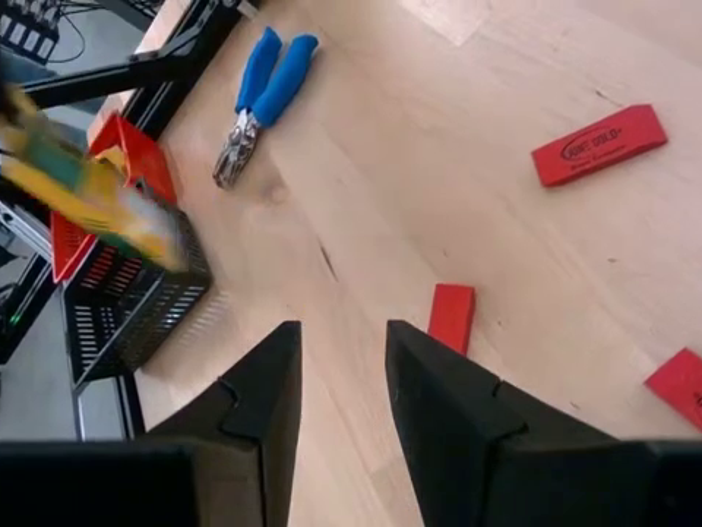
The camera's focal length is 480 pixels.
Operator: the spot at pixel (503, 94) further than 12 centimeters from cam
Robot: Yes
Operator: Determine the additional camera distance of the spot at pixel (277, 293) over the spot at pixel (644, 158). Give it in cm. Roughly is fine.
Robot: 12 centimeters
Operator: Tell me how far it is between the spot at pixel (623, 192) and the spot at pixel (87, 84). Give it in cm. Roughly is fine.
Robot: 45 centimeters
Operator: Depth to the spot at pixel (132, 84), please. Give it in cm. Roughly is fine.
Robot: 45 centimeters
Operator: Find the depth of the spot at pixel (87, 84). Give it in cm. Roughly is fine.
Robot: 43 centimeters
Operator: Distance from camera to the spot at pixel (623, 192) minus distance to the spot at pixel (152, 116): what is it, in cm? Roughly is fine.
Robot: -27 centimeters
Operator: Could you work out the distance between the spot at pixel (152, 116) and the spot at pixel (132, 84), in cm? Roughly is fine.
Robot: 4 centimeters
